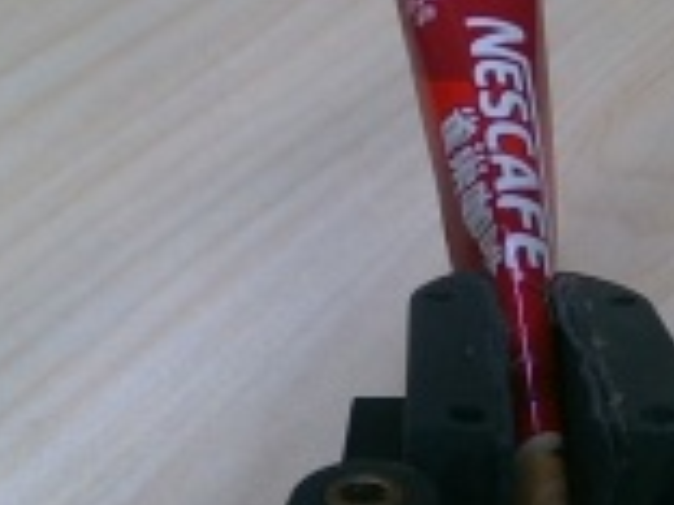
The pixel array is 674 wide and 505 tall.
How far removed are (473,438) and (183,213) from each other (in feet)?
0.44

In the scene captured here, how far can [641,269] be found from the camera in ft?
0.62

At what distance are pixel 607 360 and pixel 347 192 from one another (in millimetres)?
120

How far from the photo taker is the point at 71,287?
19.3 cm

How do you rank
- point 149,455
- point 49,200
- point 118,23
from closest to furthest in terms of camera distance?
point 149,455 < point 49,200 < point 118,23

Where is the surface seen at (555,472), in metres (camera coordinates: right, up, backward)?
(0.022, -0.022, -0.091)

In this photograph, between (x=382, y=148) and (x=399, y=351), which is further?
(x=382, y=148)

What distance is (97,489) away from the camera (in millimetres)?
171

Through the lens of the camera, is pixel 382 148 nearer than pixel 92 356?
No

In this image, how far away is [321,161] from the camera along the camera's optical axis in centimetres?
20.6

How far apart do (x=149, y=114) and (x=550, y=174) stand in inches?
4.73

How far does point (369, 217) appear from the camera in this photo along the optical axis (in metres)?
0.20

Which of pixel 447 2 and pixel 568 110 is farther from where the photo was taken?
pixel 568 110

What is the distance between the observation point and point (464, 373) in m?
0.09

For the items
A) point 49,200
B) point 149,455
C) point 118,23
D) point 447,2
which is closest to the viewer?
point 447,2

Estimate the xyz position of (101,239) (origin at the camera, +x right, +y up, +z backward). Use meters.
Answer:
(-0.047, 0.002, -0.198)

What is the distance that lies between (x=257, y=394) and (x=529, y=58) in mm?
87

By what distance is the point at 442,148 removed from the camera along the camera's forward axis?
0.12 m

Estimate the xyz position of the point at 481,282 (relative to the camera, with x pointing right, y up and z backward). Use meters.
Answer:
(0.017, -0.003, -0.105)

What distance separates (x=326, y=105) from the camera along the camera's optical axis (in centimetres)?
21.4

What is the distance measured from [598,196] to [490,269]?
100 mm

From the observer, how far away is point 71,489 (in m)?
0.17

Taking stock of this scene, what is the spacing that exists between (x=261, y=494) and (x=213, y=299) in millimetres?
41
